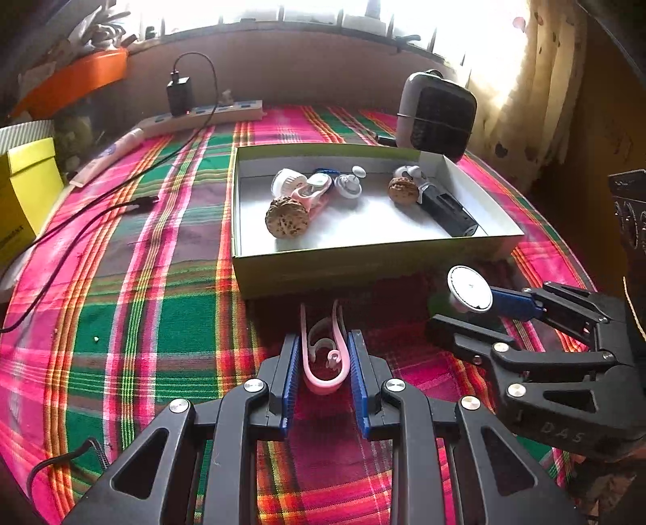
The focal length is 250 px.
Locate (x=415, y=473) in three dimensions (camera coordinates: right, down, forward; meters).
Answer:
(0.022, 0.047, 0.041)

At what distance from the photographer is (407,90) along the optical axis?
0.835 feet

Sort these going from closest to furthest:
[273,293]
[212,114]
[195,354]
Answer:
[195,354], [273,293], [212,114]

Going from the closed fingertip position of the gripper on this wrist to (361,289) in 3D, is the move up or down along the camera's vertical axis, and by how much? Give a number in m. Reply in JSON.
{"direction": "up", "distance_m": 0.025}

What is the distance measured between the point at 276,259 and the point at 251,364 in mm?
55

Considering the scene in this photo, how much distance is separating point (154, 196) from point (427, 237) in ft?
0.866

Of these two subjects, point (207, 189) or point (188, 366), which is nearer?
point (188, 366)

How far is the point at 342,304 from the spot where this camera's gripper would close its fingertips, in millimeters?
26

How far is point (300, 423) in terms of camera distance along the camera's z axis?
4.01 inches

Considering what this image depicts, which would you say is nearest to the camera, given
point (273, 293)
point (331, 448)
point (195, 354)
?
point (331, 448)

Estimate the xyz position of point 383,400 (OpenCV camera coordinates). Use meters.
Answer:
(0.020, 0.042, 0.074)

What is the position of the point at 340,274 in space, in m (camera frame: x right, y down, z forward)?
(0.010, 0.000, 0.141)

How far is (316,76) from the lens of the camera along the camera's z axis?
0.451 metres

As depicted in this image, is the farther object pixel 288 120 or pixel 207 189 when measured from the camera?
pixel 288 120

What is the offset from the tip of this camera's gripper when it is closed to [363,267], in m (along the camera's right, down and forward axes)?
(0.024, -0.039, 0.011)

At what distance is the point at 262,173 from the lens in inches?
8.86

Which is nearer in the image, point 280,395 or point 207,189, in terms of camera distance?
point 280,395

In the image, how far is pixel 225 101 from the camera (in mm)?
349

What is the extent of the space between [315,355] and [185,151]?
0.313 m

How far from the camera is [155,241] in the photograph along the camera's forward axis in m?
0.162

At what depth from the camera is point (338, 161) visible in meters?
0.237

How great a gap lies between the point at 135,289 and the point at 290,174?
0.144m

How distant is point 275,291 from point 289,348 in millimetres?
43

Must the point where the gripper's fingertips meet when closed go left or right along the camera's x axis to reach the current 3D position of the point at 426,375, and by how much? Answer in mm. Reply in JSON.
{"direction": "right", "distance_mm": 58}

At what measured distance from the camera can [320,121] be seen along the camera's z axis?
1.281ft

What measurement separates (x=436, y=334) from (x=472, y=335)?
0.023 metres

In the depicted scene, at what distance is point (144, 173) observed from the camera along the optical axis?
0.227m
